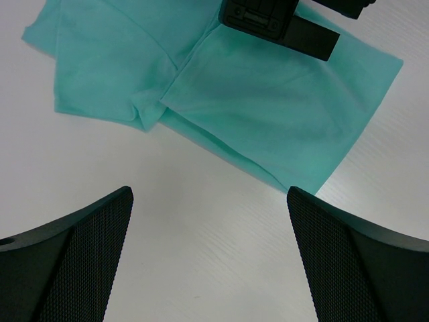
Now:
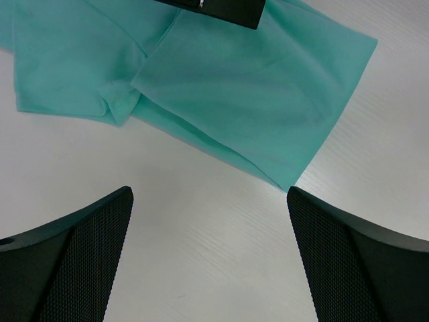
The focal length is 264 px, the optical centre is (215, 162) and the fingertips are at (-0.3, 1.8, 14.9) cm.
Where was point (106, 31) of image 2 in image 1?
[141, 43]
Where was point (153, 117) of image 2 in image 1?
[179, 125]
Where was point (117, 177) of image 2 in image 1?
[135, 178]
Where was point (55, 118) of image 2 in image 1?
[88, 120]
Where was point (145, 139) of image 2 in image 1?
[170, 145]
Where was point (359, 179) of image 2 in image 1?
[381, 193]
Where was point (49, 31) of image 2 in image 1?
[89, 40]
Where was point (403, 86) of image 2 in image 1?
out of view
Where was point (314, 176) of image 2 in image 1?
[334, 188]
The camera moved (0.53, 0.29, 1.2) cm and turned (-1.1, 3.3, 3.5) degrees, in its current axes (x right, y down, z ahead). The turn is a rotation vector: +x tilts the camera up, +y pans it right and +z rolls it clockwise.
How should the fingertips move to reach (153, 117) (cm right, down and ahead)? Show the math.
In image 1: (179, 125)
Lens distortion: small
Corrected for the turn = (179, 125) rotated by (1.1, -3.3, -3.5) degrees = (161, 122)
Parallax in x = 161 - 153 = 8 px, too small to triangulate
Depth by eye ≈ 28.2 cm
Right of the camera = (x - centre x) × depth / focal length = (153 - 215) × 28.2 / 264 = -6.6 cm
Down from the camera = (y - centre y) × depth / focal length = (117 - 162) × 28.2 / 264 = -4.8 cm
From the fingertips = (right, down, depth) - fingertips = (-6.6, -4.8, 28.2) - (-0.3, 1.8, 14.9) = (-6.3, -6.6, 13.3) cm
Between the fingers? no
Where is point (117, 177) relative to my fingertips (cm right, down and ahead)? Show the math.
In image 1: (135, 178)
Lens distortion: small
Corrected for the turn = (135, 178) rotated by (1.1, -3.3, -3.5) degrees = (119, 179)
Parallax in x = 119 - 117 = 2 px, too small to triangulate
Depth by eye ≈ 29.5 cm
Right of the camera = (x - centre x) × depth / focal length = (117 - 215) × 29.5 / 264 = -11.0 cm
Down from the camera = (y - centre y) × depth / focal length = (177 - 162) × 29.5 / 264 = 1.7 cm
From the fingertips = (right, down, depth) - fingertips = (-11.0, 1.7, 29.5) - (-0.3, 1.8, 14.9) = (-10.7, -0.1, 14.6) cm
Between the fingers? no
